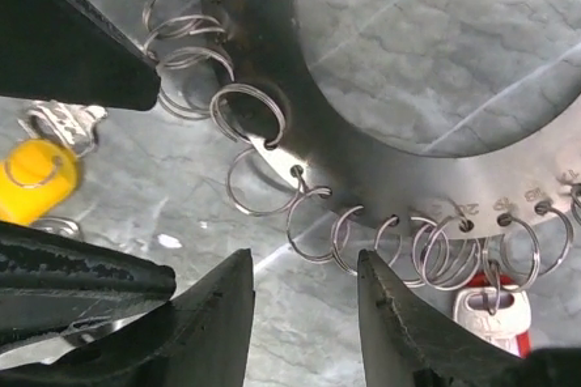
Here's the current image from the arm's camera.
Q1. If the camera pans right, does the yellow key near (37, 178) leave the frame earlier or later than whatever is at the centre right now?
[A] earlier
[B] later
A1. [A] earlier

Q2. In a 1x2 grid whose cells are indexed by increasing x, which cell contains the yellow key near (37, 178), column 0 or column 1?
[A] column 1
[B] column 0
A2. [B] column 0

